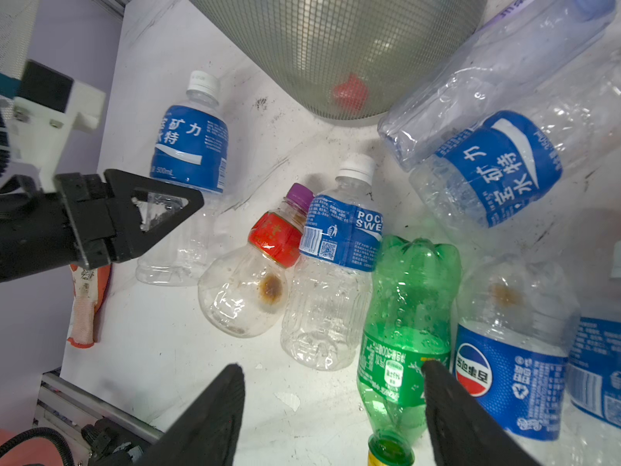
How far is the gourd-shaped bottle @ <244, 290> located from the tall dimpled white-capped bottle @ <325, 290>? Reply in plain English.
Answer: Straight line: 7.0 centimetres.
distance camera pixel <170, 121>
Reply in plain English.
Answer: Estimated at 26.8 centimetres.
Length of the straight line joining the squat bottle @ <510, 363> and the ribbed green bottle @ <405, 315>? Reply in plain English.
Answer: I get 5.9 centimetres.
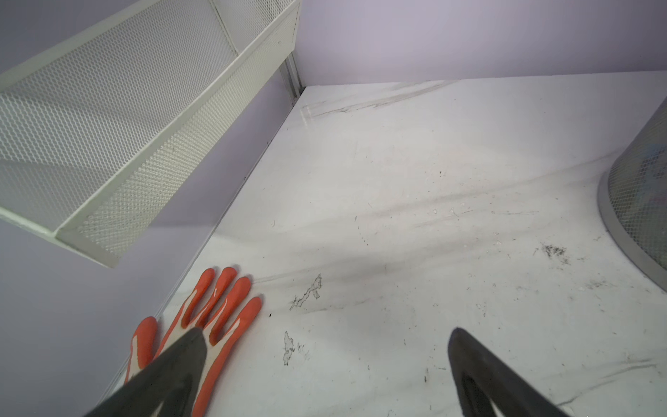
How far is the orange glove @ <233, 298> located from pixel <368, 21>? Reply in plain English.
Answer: Straight line: 47.9 centimetres.
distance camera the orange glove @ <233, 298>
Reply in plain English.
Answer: Estimated at 26.5 centimetres.
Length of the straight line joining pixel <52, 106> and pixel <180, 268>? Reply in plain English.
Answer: I get 22.5 centimetres.
